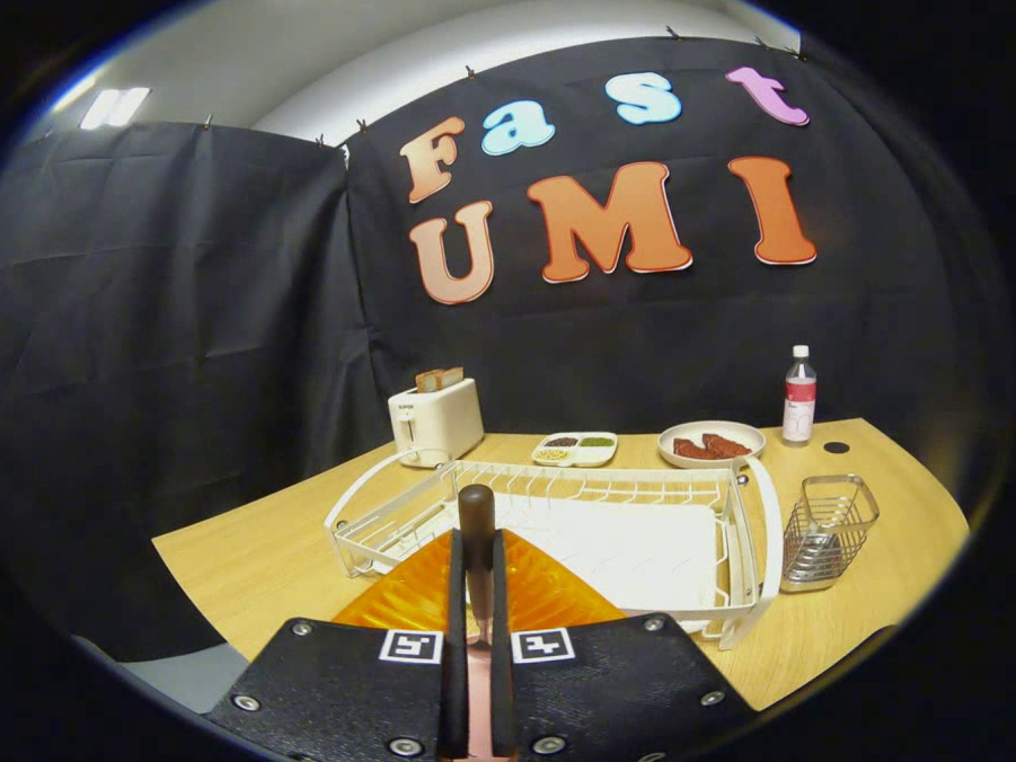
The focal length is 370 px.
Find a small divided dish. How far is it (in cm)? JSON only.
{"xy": [574, 449], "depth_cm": 64.9}
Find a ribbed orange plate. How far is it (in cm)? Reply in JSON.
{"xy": [403, 607], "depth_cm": 8.5}
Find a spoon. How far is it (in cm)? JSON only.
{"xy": [476, 510], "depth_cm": 12.7}
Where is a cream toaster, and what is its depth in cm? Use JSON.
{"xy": [435, 421], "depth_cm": 64.2}
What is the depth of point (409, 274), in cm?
104.3
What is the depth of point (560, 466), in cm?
58.7
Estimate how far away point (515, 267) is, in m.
0.859
